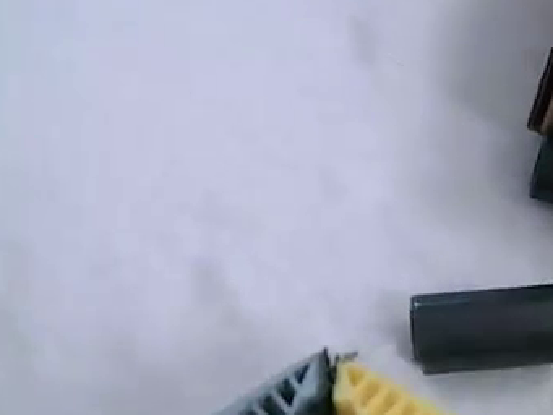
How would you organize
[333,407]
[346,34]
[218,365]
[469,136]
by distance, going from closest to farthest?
1. [333,407]
2. [218,365]
3. [469,136]
4. [346,34]

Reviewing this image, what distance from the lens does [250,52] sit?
21.5 cm

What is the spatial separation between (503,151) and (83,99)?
0.116 metres

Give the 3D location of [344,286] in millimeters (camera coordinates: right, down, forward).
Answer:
(16, 19, 176)

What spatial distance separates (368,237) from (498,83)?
2.35 inches

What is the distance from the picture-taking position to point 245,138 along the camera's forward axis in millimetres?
200

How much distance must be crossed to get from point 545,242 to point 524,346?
35 mm

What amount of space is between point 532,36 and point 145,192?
11.7 centimetres

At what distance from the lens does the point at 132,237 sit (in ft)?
0.625

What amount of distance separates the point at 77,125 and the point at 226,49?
4.6 centimetres

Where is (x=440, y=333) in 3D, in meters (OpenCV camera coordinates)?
(0.035, 0.027, 0.152)

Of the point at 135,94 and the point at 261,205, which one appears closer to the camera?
the point at 261,205

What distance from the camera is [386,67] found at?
0.206 meters

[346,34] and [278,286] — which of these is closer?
[278,286]

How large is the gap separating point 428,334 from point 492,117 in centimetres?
7.1

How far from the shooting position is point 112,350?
0.579 feet

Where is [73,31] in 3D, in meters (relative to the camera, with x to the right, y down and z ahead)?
(-0.058, -0.051, 0.226)

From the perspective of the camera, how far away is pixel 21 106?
8.44 inches

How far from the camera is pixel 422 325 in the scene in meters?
0.153

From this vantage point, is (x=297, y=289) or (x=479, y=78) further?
(x=479, y=78)

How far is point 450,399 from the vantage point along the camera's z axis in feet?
0.525

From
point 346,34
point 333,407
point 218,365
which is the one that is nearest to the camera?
point 333,407

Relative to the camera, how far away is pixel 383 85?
8.01 inches
